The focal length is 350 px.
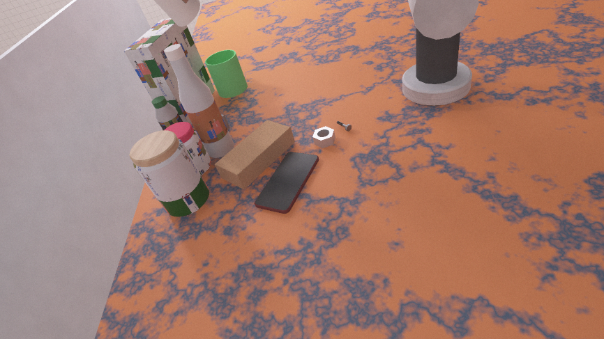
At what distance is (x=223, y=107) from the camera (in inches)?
34.89

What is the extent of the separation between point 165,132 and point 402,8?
879mm

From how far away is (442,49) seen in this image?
0.647 metres

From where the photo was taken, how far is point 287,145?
69.9 cm

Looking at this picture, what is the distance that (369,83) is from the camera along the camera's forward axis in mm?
819

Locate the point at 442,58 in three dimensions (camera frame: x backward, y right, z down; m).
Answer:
(-0.658, 0.264, -0.209)

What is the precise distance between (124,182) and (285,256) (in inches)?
34.46

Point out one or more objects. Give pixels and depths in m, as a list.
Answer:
- jar (169, 172): 0.555 m
- nut (323, 133): 0.698 m
- mug (227, 73): 0.873 m
- phone (287, 182): 0.619 m

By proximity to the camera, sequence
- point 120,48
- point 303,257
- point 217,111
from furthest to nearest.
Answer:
point 120,48 → point 217,111 → point 303,257

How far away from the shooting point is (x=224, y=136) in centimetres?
71.5

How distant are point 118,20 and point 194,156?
1092 mm

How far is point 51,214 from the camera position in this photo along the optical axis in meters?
0.831

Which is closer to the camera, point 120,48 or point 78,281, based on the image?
point 78,281

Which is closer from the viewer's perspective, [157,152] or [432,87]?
[157,152]

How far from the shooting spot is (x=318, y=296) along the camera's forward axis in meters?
0.458

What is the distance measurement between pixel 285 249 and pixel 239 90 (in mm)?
528

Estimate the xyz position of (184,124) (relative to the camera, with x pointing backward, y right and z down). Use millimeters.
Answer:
(-666, -226, -87)

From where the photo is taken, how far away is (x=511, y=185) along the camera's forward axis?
0.522 m
